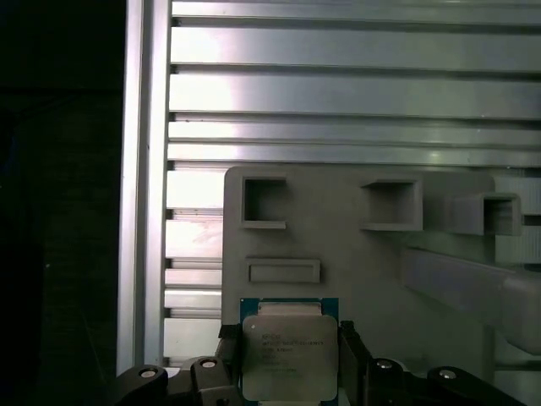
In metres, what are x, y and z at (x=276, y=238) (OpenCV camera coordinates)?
(0.006, 0.026, 0.266)

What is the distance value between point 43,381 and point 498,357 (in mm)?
1323

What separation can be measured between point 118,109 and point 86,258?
512mm

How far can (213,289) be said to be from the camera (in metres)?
0.272

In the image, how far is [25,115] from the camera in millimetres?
1072

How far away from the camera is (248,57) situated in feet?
0.907

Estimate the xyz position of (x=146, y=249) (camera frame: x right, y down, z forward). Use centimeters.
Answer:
(-10.0, 3.5, 27.3)

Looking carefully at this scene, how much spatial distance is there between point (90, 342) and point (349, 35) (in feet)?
3.983

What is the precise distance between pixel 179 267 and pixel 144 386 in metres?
0.181

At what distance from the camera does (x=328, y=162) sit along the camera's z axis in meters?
0.274

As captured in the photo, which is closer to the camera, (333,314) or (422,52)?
(333,314)

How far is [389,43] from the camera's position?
277 millimetres

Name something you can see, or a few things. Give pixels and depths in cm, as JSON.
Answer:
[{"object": "cpu", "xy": [289, 359], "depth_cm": 14.7}]

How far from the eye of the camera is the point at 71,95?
1117mm

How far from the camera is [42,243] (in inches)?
43.90

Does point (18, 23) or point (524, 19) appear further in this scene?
point (18, 23)

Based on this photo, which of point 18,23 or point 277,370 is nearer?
point 277,370

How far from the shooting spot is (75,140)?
44.28 inches
